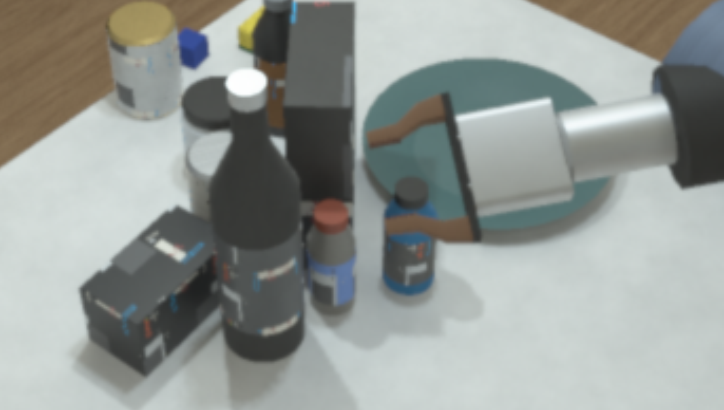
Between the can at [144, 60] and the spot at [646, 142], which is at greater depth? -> The can at [144, 60]
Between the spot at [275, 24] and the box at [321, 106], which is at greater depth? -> The spot at [275, 24]
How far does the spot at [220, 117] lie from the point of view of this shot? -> 51.7 in
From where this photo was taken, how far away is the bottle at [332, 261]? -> 48.0 in
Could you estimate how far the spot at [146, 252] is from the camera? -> 48.2 in
